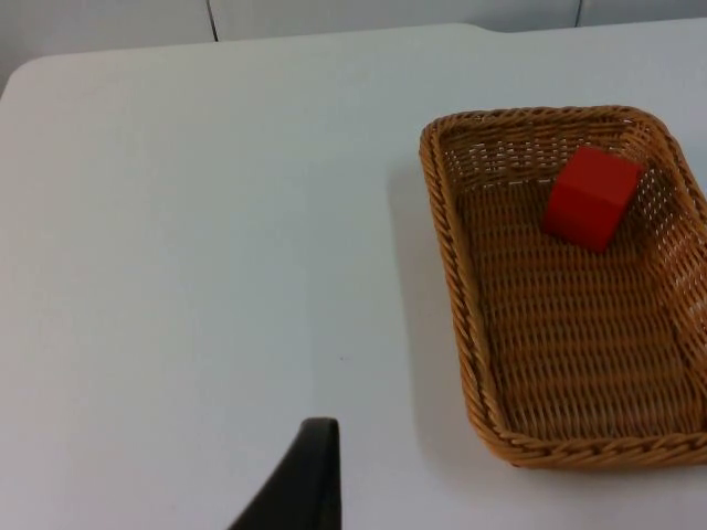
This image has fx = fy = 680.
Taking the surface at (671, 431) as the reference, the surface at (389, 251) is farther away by 12 cm.
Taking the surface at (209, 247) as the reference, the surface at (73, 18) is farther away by 16 cm.
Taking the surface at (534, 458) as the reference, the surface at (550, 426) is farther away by 7 cm.
